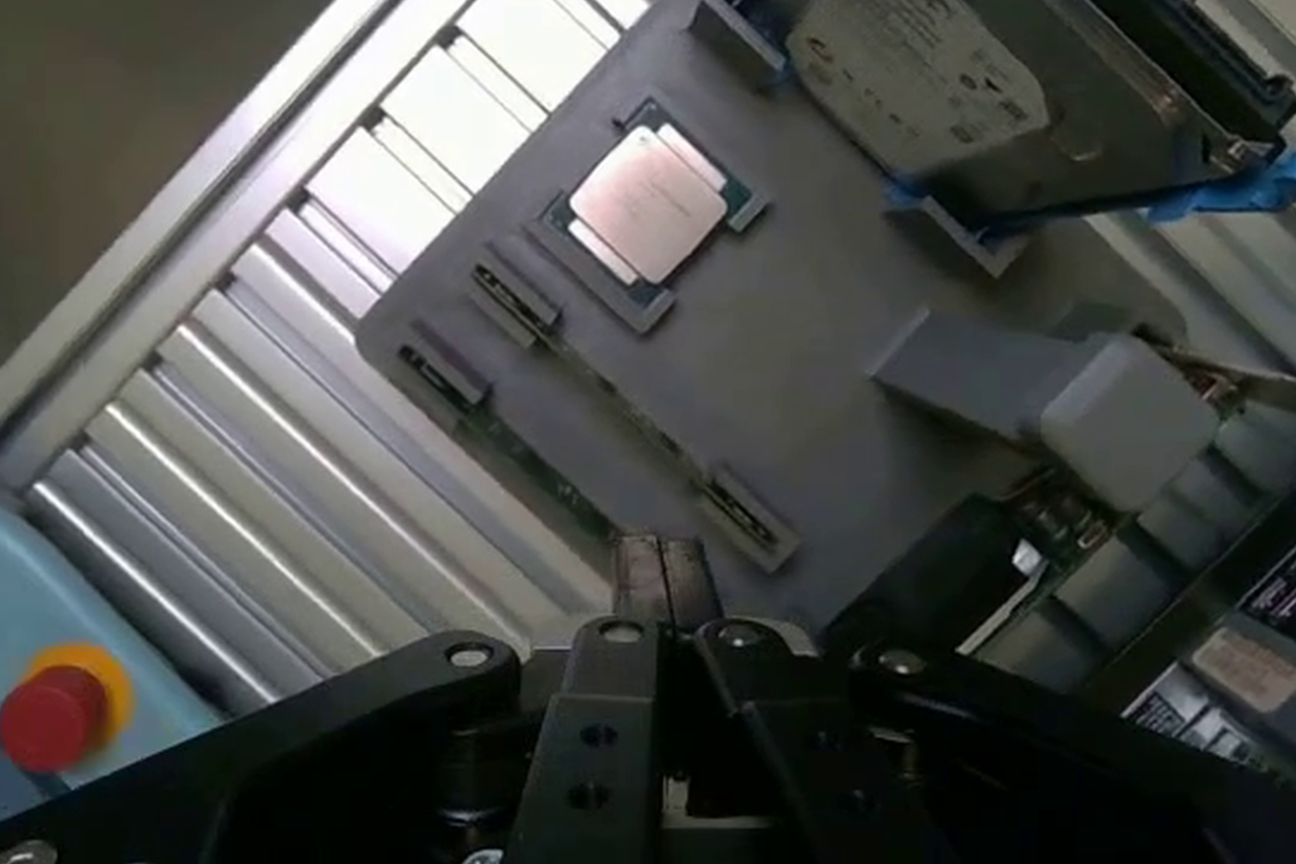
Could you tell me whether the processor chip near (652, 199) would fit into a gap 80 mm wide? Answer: yes
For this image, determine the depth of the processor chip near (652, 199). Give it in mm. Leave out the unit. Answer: 314
